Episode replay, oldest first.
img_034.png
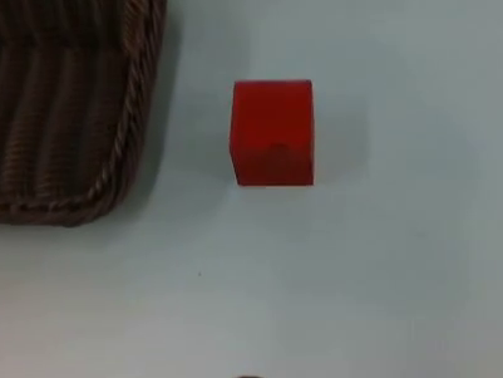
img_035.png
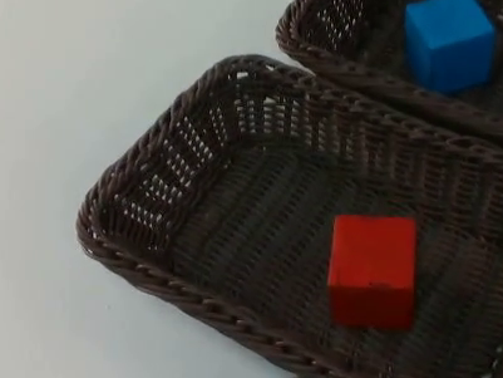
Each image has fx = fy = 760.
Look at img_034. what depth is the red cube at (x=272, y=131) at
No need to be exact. 451 mm
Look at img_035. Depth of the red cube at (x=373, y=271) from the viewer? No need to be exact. 434 mm
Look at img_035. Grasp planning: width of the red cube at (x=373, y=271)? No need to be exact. 49 mm
